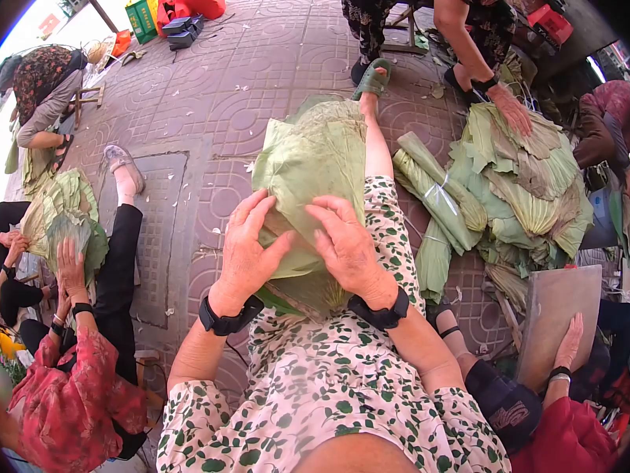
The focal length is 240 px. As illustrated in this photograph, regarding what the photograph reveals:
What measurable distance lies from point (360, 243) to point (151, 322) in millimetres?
814

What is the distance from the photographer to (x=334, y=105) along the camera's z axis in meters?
0.328

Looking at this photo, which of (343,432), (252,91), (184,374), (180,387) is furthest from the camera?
(252,91)

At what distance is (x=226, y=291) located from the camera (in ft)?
0.961

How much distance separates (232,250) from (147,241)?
664 millimetres

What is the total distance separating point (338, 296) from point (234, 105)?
0.807 metres

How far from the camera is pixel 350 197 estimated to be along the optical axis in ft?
1.163

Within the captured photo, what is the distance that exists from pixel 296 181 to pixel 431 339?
30.1 cm

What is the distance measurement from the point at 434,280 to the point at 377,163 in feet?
1.186

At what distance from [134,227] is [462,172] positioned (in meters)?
1.122

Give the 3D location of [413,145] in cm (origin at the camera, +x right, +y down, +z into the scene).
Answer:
(30.0, -27.9, 66.3)

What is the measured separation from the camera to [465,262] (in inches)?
28.43

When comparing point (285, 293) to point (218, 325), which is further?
point (285, 293)

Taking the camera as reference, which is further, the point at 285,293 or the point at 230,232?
the point at 285,293

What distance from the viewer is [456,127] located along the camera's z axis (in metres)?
0.808

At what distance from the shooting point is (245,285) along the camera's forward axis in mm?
294

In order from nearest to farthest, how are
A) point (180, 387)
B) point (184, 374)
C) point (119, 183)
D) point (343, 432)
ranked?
1. point (343, 432)
2. point (180, 387)
3. point (184, 374)
4. point (119, 183)

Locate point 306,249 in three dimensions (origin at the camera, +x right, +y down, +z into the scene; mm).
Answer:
(-13, 20, 362)

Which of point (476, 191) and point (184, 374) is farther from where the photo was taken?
point (476, 191)

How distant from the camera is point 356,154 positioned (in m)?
0.352

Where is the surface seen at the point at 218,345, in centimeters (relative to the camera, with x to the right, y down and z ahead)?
(-13.6, 15.3, 29.8)

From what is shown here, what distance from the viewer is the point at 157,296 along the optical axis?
0.706 m

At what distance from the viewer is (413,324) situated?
1.019 ft
